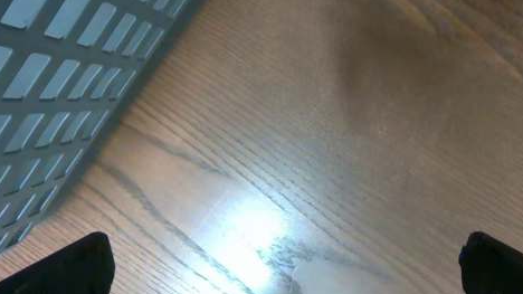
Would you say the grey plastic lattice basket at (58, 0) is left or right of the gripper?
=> left
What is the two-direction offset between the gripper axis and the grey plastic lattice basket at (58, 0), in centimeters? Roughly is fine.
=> 10 to the left and 5 up
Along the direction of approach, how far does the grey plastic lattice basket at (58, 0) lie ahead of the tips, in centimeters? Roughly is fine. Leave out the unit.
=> 10
